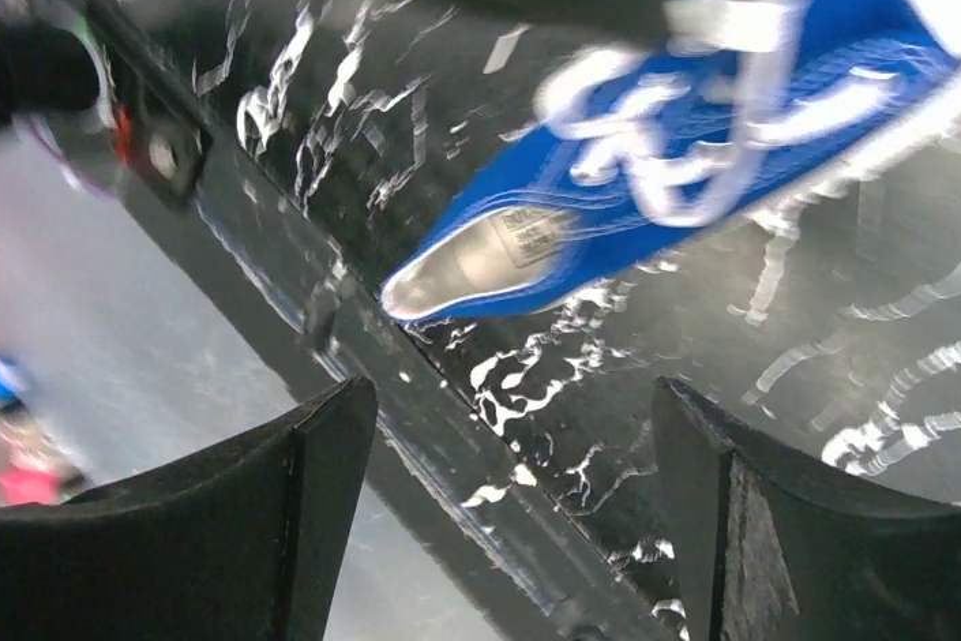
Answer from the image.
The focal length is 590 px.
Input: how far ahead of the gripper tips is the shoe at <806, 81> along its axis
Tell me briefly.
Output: About 3.3 inches, forward only.
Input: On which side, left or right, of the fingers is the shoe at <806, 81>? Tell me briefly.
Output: Right, as far as I can tell.
